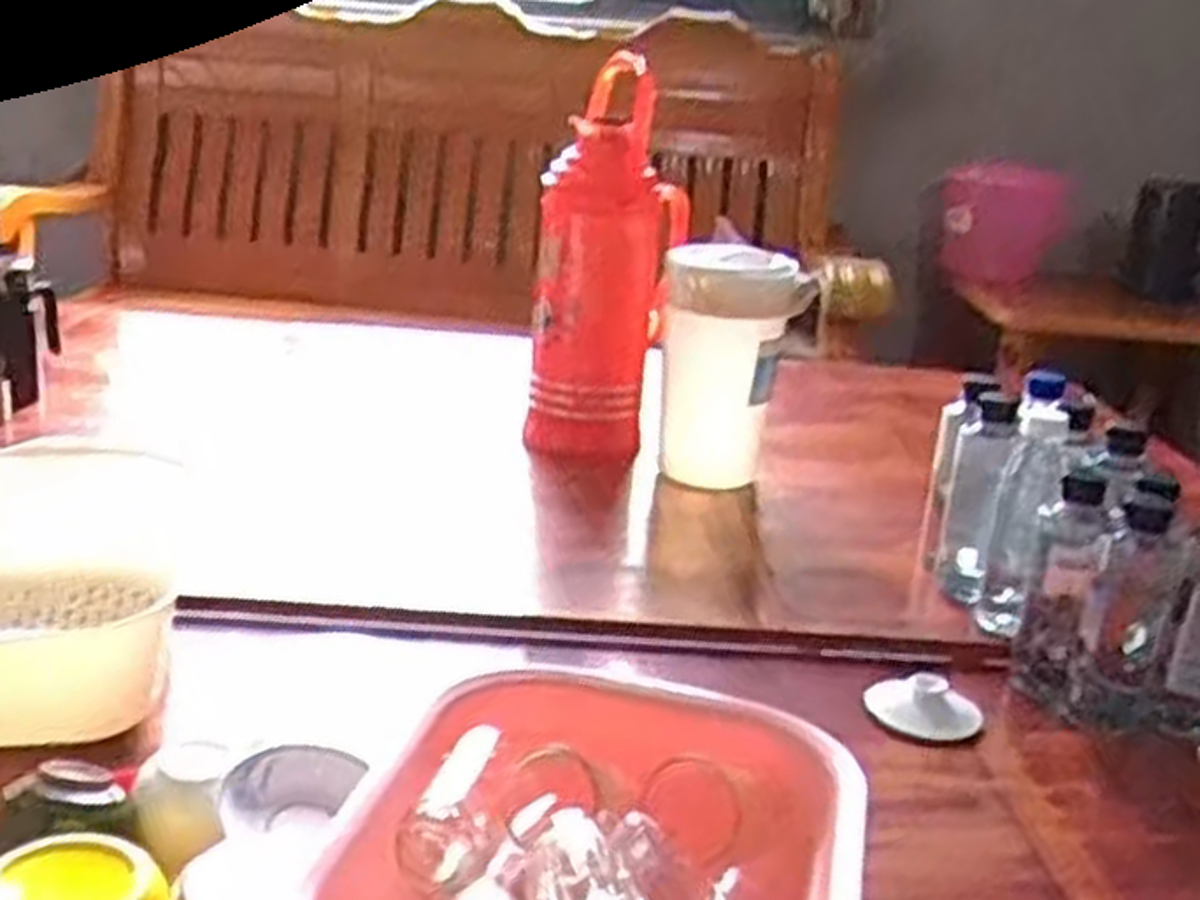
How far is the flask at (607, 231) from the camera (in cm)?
145.8
